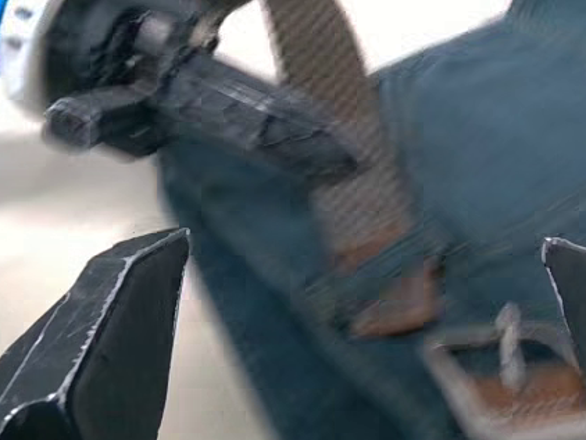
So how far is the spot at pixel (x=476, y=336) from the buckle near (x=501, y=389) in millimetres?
Approx. 22 mm.

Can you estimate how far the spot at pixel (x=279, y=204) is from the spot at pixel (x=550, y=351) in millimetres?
Approx. 107 mm.

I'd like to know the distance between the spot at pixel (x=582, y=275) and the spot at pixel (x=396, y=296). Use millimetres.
Approx. 86 mm.

